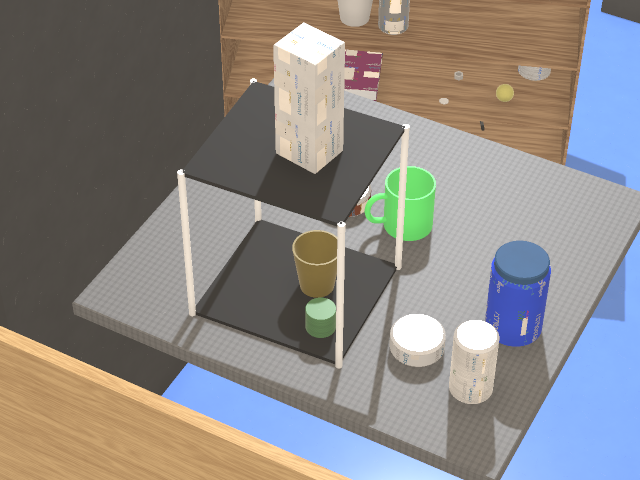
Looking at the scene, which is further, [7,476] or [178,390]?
[178,390]

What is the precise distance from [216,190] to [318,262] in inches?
10.63

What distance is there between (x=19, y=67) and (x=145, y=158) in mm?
504

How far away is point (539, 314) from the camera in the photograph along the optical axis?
7.591 feet

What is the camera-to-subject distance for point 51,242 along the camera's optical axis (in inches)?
101.43

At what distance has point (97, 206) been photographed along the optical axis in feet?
8.788

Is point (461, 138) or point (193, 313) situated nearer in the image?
point (193, 313)

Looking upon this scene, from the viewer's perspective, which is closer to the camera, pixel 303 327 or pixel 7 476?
pixel 7 476

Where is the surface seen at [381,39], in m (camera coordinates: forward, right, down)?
(3.286, 0.133, -0.433)

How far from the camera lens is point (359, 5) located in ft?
10.728

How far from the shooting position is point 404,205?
7.785 ft

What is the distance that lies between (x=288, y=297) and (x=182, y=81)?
58.5 cm

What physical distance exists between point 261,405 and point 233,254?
784 millimetres

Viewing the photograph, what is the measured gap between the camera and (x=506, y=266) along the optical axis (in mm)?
2263

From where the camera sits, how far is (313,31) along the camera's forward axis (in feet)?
6.893

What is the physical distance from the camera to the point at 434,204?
258.2 centimetres

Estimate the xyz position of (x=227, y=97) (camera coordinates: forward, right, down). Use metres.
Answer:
(3.453, -0.210, -0.323)
